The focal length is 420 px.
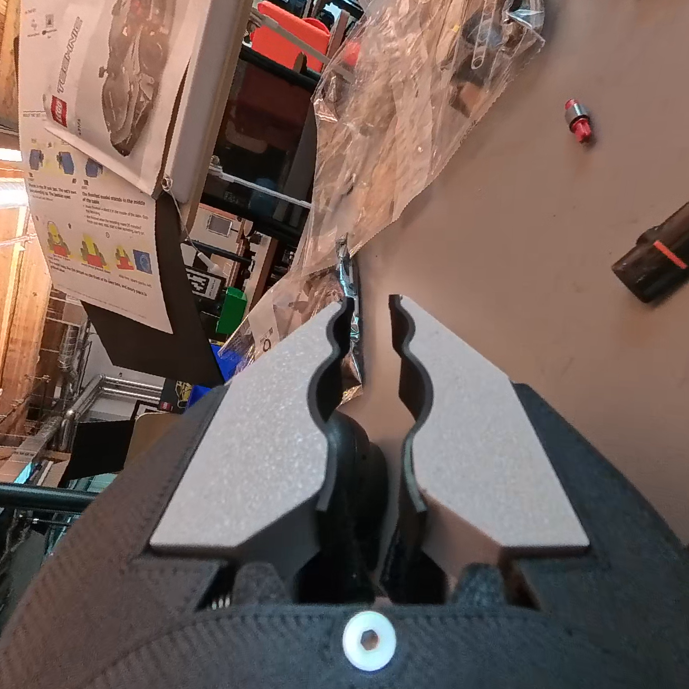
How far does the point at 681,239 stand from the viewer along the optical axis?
103 millimetres

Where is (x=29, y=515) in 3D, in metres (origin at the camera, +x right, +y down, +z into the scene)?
(-1.408, 0.777, 2.046)

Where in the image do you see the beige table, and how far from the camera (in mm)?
(634, 333), 115 mm

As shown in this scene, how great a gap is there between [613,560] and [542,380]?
92mm

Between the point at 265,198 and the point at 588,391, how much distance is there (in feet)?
4.631

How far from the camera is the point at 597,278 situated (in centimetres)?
13.2

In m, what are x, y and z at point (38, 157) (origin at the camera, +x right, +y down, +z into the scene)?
(-0.378, -0.235, 0.568)

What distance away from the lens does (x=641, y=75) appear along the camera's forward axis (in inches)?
5.38

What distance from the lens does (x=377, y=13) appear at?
35.1 cm

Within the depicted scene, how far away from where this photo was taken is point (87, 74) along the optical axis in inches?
17.52

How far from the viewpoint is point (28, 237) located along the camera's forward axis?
17.126 feet

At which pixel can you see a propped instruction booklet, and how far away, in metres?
(114, 58), 0.428 metres

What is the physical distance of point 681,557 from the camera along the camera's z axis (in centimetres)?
5.8

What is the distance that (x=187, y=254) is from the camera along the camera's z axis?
10.302 ft

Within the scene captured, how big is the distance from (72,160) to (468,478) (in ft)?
2.011
